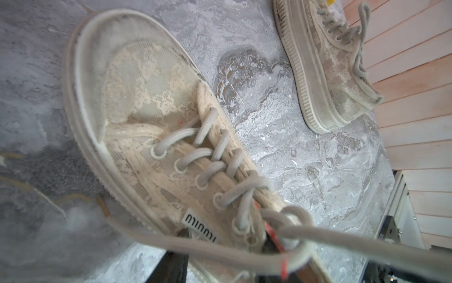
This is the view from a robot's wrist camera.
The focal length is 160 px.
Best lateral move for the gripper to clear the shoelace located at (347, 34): left.
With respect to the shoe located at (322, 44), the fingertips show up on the left side of the frame.
